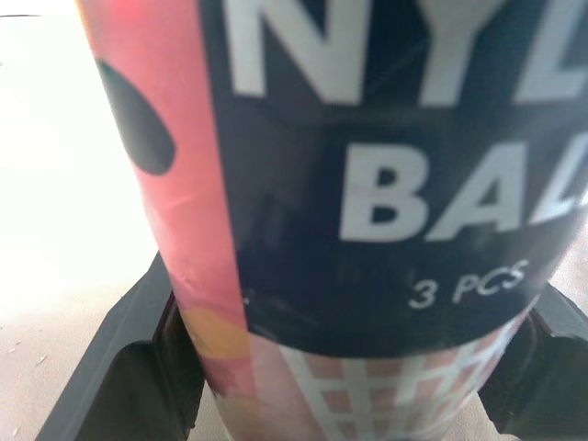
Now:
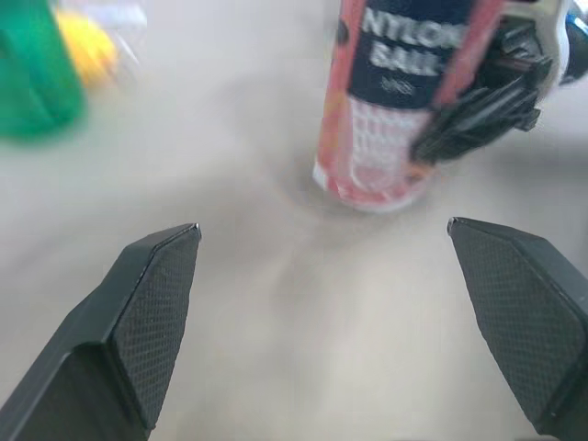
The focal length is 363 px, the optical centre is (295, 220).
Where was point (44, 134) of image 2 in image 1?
out of view
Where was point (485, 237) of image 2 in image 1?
on the gripper
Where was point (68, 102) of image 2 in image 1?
out of view
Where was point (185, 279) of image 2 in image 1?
on the gripper
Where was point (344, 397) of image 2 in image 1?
out of view
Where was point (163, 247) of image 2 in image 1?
on the gripper
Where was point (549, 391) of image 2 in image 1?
on the gripper
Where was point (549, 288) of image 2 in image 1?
on the gripper
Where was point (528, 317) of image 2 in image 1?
on the gripper
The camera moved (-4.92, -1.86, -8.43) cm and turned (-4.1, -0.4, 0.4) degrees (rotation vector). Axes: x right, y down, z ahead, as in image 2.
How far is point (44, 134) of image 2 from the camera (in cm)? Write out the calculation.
Match in image 1: out of view, so can't triangulate
Estimated depth ≈ 23.5 cm
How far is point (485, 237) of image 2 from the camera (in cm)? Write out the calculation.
Match in image 1: it moves with the camera, so can't triangulate
Estimated depth ≈ 8.5 cm
